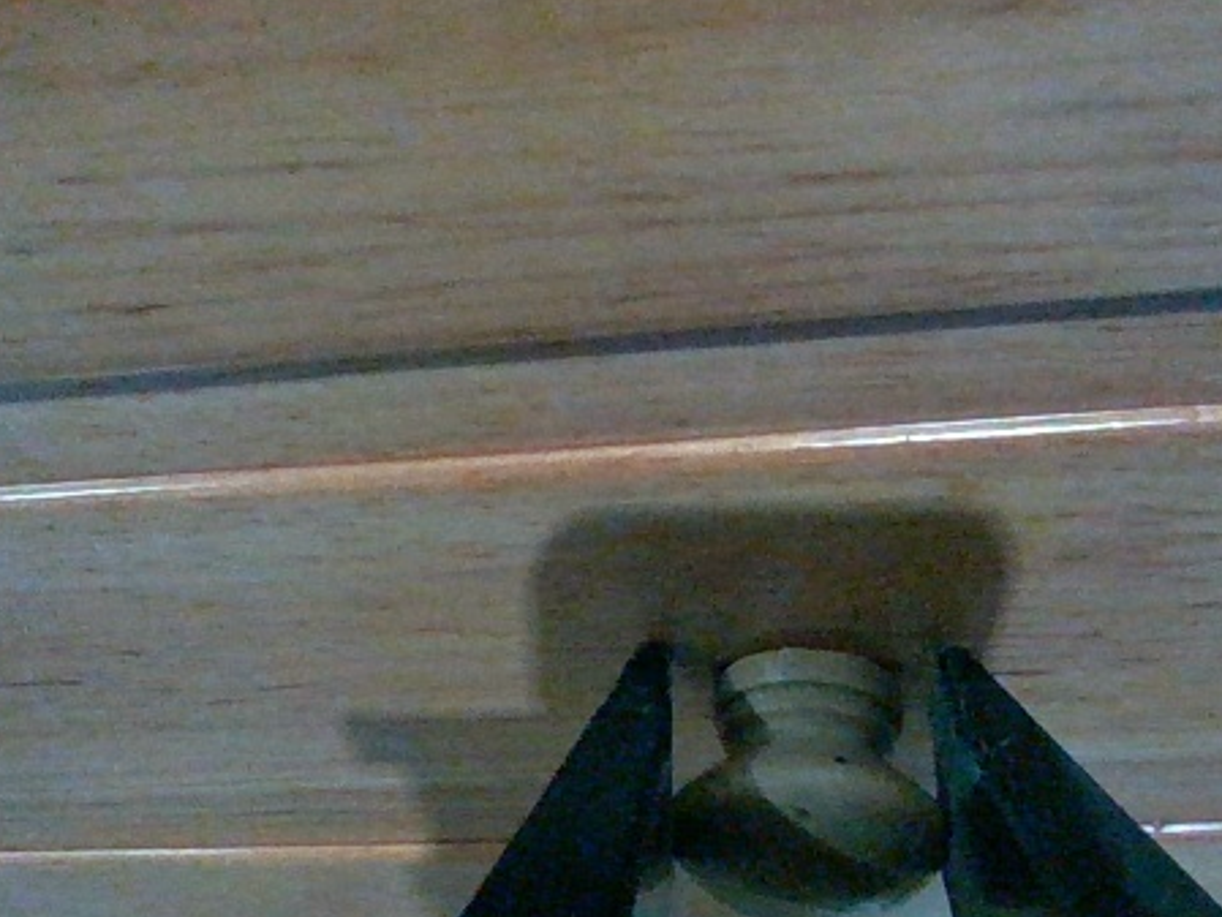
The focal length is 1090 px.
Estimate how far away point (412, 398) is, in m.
0.078
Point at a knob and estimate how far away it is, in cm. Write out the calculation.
Pixel: (801, 806)
Opposite edges: (806, 648), (806, 915)
Size in the image = 915 - 648 = 267 px
True size ≈ 2.3 cm
Distance = focal length · true size / size in the image = 1090 · 2.3 / 267 = 9.4 cm
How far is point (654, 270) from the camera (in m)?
0.068
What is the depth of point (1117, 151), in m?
0.062
